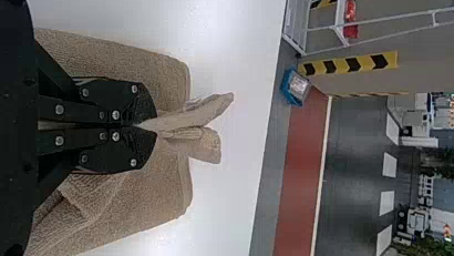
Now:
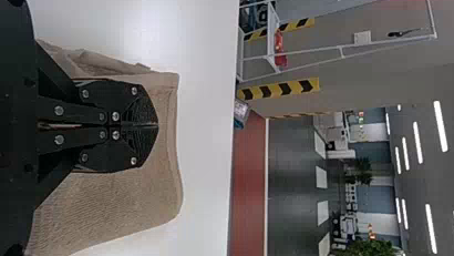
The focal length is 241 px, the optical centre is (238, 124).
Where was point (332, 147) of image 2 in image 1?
[409, 133]
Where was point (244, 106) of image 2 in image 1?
[304, 83]
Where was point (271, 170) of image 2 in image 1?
[330, 152]
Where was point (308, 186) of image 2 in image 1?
[372, 174]
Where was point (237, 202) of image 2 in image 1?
[289, 181]
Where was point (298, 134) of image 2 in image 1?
[366, 116]
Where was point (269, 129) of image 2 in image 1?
[332, 108]
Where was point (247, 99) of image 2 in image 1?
[308, 74]
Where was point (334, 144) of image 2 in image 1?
[412, 130]
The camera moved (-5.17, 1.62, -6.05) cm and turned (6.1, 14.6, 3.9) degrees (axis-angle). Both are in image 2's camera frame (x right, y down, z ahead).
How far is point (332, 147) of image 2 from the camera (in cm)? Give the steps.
In image 1: (409, 133)
Lens distortion: small
Corrected for the turn = (409, 133) rotated by (-6.1, -14.6, -3.9) degrees = (331, 148)
Shift in x = 331 − 332 = -1 px, too small to triangulate
Estimated depth ≈ 853.2 cm
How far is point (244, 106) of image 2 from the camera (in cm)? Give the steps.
In image 1: (304, 83)
Lens distortion: small
Corrected for the turn = (304, 83) rotated by (-6.1, -14.6, -3.9) degrees = (239, 108)
Shift in x = 239 − 244 = -5 px, too small to triangulate
Estimated depth ≈ 222.0 cm
